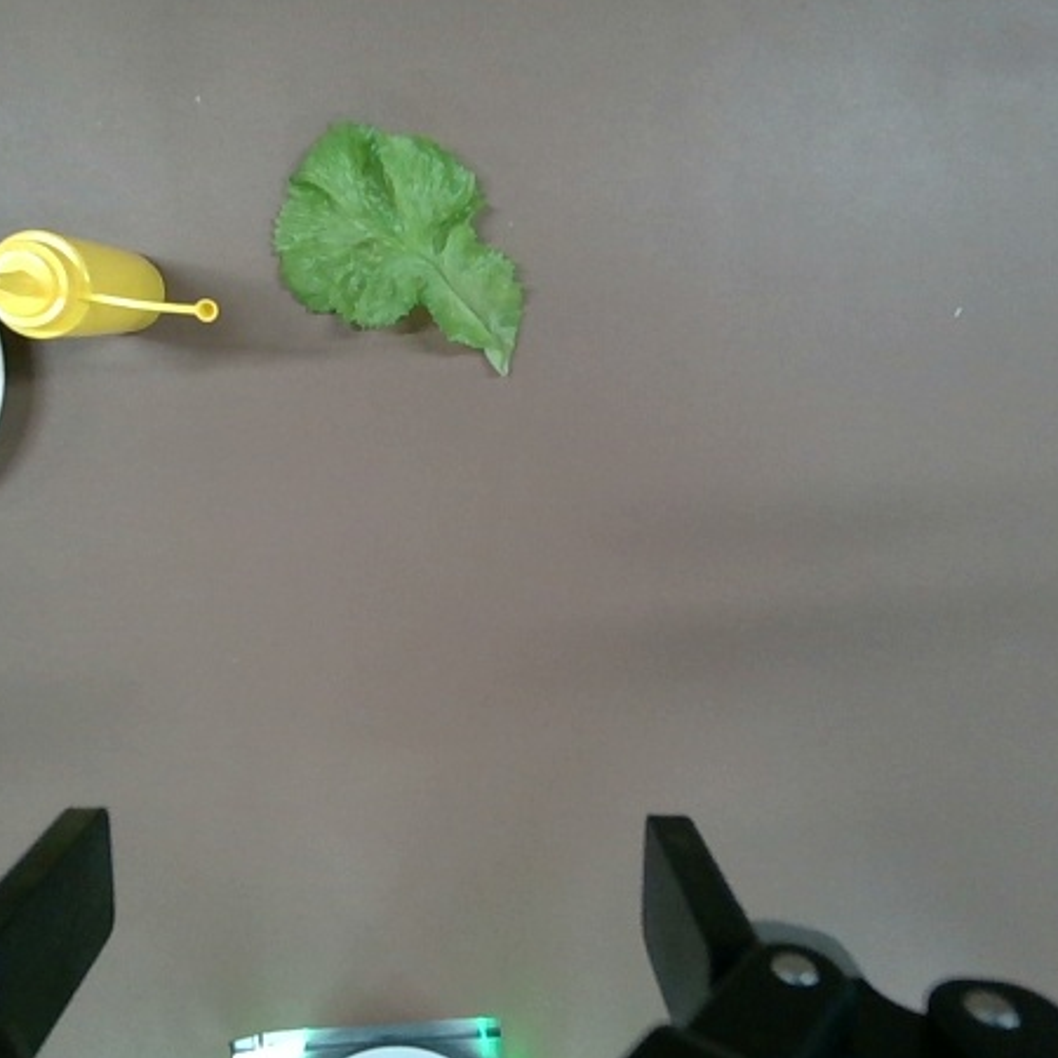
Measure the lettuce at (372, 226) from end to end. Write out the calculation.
Physical size: about 13.9 cm
Endpoints: (288, 199), (514, 273)
Size in pixels = sqrt((514 - 288)^2 + (273 - 199)^2) = 238 px
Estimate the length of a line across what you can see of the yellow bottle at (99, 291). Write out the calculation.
Physical size: about 4.3 cm
Endpoints: (99, 245), (99, 335)
Size in pixels = 335 - 245 = 90 px
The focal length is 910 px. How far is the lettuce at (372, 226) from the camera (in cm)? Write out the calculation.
Depth = focal length * physical size / size in pixels = 910 * 13.9 / 238 = 53.1 cm
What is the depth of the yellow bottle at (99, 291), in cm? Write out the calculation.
Depth = focal length * physical size / size in pixels = 910 * 4.3 / 90 = 43.5 cm
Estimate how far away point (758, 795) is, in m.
0.635
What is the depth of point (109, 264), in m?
0.447
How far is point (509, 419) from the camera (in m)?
0.570
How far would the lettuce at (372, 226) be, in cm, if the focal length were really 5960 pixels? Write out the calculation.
Depth = focal length * physical size / size in pixels = 5960 * 13.9 / 238 = 348.1 cm
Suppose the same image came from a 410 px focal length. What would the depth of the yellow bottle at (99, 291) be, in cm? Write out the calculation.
Depth = focal length * physical size / size in pixels = 410 * 4.3 / 90 = 19.6 cm
